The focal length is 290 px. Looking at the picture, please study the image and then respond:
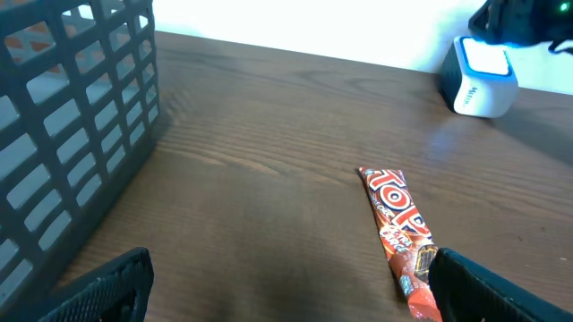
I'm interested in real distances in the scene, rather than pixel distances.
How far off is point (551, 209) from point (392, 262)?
0.231 m

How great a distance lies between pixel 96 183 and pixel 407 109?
0.426 m

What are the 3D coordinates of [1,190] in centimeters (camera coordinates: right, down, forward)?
(-14.0, 1.4, 14.1)

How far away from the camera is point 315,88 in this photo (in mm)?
477

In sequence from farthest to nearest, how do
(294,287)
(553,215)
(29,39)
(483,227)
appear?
(553,215), (483,227), (294,287), (29,39)

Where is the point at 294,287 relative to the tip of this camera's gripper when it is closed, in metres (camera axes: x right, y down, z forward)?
(0.006, 0.067, 0.137)

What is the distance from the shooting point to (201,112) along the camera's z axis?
392 mm

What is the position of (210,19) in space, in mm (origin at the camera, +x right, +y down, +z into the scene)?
(-150, -277, 562)

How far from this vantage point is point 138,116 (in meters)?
0.259

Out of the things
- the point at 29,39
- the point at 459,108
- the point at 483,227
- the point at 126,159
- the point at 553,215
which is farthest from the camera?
the point at 459,108

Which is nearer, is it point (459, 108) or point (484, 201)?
point (484, 201)

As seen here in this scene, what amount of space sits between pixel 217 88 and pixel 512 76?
44.0cm

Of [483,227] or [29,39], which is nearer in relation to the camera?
[29,39]

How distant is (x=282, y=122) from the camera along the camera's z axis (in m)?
0.397

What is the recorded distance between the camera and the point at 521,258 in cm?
27.6

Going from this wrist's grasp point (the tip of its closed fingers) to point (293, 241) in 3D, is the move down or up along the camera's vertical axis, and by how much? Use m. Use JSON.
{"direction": "down", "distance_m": 0.039}

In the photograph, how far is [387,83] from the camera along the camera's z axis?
0.521m

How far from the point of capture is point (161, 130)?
35.5 cm

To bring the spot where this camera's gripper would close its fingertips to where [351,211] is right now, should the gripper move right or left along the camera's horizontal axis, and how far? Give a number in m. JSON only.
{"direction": "right", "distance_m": 0.065}

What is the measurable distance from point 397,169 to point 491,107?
0.232 metres

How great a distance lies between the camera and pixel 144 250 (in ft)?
0.308

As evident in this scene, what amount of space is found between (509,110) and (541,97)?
12.3cm

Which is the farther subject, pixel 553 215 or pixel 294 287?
pixel 553 215

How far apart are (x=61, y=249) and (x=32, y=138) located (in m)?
0.092

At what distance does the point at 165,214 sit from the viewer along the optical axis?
0.880 ft

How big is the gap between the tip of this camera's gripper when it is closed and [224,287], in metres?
0.153

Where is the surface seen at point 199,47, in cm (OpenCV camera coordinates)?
(-16.7, -21.4, 54.4)
